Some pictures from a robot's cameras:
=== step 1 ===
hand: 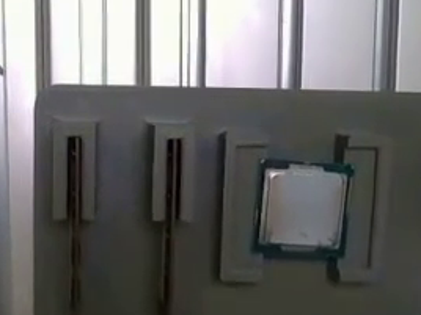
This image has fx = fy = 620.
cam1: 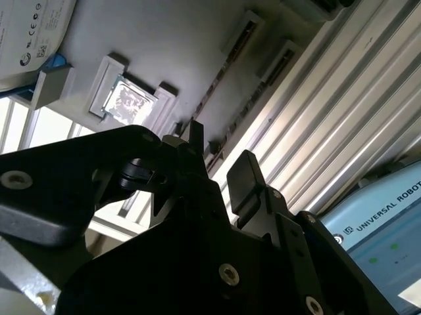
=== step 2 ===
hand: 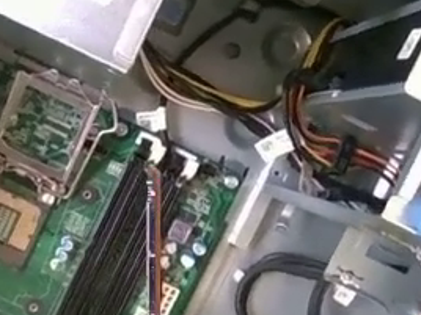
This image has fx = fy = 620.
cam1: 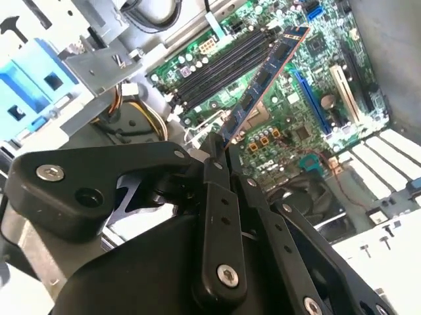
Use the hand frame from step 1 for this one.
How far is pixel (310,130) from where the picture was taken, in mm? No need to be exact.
roughly 254 mm

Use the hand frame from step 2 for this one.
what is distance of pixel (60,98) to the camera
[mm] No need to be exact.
roughly 329 mm

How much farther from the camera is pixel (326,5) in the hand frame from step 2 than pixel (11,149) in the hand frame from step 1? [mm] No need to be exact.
121 mm

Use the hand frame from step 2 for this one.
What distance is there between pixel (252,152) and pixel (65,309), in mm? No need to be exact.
roughly 146 mm

